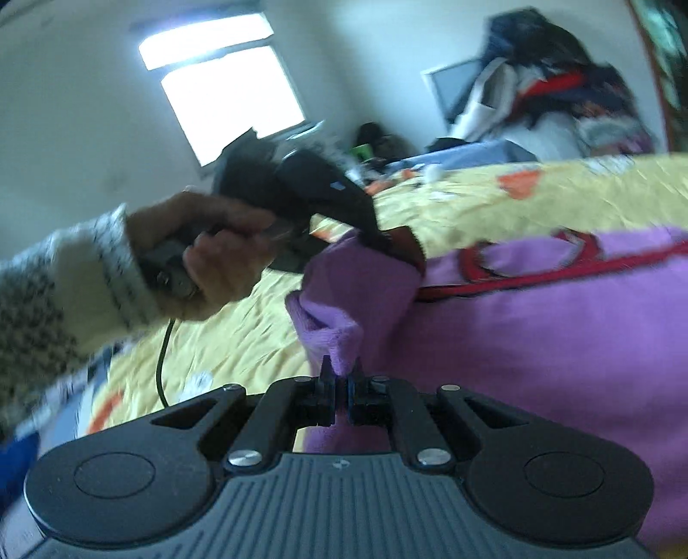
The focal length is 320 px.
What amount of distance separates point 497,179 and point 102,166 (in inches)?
88.73

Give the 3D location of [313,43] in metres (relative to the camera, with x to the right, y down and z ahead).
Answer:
(-0.261, -2.378, 2.459)

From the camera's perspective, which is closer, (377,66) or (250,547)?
(250,547)

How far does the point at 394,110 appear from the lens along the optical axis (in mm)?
2578

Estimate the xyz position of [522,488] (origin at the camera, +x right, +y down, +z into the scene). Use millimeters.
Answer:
(32, 36, 42)

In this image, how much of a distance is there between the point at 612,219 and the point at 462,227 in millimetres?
215

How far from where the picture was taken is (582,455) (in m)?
0.046

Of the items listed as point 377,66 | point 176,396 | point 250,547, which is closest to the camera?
point 250,547

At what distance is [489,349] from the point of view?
0.212m

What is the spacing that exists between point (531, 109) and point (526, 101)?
0.053m

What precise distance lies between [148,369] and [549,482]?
0.566m

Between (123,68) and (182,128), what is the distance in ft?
2.492

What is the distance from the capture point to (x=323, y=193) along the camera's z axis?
0.244 meters

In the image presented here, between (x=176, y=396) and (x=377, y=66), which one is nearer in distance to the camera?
(x=176, y=396)

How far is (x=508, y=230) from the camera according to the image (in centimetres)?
36.4

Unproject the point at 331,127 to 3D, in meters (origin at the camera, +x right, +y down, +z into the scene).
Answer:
(-0.077, -1.405, 2.562)

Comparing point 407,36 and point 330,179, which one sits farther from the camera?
point 407,36

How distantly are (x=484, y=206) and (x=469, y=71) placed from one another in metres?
2.168

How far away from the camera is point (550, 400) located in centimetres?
15.3

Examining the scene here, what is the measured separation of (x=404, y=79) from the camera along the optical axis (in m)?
2.300

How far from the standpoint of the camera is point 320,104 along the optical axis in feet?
8.426

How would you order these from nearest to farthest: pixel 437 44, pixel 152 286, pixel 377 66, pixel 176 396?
1. pixel 152 286
2. pixel 176 396
3. pixel 437 44
4. pixel 377 66

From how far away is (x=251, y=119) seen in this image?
2.242 metres
